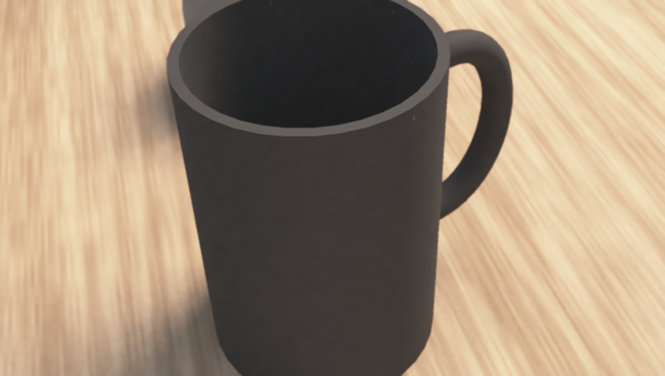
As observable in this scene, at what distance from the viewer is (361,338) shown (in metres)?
0.24

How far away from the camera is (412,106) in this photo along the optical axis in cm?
20.0

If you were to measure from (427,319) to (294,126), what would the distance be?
72 millimetres

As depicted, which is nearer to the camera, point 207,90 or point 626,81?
point 207,90

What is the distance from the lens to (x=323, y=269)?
0.724ft

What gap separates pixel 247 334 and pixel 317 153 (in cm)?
7.4

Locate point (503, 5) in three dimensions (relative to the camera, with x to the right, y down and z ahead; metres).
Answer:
(0.084, -0.090, 0.428)

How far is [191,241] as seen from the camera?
0.31 m

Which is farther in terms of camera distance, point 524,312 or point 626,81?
point 626,81

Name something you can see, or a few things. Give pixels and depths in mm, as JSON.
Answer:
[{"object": "mug", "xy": [328, 197], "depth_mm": 205}]

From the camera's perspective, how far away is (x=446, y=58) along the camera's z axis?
0.703 ft

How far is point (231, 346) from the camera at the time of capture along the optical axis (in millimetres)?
261

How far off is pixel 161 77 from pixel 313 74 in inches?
5.77

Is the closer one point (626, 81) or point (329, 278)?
point (329, 278)

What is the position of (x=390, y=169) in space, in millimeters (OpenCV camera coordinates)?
(14, -4, 206)

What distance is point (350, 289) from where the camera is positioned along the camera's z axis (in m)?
0.23

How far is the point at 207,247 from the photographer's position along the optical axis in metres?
0.24

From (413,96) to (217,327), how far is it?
10.6cm
